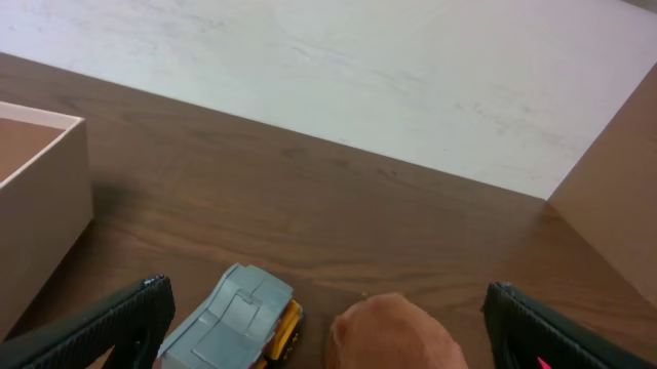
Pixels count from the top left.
(1) Please report the distance between the fingertips and the brown plush toy.
A. 25.0 centimeters
B. 13.3 centimeters
Solution: B
